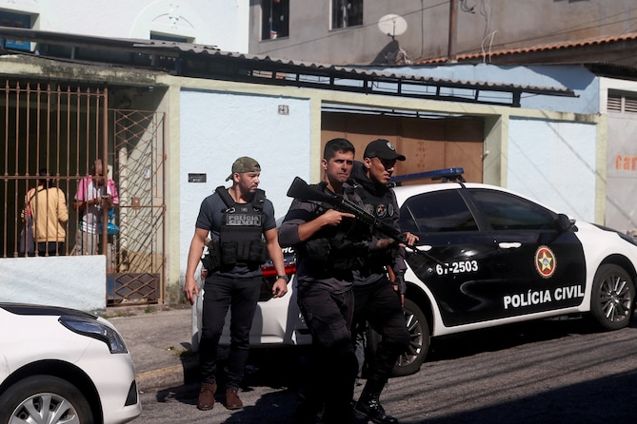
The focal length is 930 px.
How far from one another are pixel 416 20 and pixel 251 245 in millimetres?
18042

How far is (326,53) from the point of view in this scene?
2554 cm

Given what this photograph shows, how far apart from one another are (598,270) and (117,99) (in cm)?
612

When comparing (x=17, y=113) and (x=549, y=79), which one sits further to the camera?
(x=549, y=79)

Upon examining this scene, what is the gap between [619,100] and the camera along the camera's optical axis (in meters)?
17.9

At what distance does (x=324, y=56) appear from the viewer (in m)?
25.6

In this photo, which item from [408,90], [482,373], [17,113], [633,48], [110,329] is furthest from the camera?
[633,48]

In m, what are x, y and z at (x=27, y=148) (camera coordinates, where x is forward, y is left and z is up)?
(10.08, 3.13, 0.68)

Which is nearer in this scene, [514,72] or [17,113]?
[17,113]

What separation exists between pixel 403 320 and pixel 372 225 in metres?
0.79

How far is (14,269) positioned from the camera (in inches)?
395

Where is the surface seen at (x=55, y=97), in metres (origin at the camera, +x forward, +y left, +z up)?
(11.41, 3.20, 1.40)

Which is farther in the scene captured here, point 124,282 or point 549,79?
point 549,79

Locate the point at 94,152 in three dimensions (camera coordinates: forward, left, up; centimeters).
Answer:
(1175, 281, 75)

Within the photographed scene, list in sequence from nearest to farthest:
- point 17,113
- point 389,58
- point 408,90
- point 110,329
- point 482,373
point 110,329 < point 482,373 < point 17,113 < point 408,90 < point 389,58

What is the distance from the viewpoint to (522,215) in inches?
343

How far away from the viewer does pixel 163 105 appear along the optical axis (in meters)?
11.1

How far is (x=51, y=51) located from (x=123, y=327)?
452 cm

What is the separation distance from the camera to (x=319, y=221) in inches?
212

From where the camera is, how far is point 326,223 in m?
5.37

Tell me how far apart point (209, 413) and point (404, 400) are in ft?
4.67

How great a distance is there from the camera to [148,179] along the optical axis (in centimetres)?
1131

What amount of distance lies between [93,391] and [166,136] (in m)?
6.01
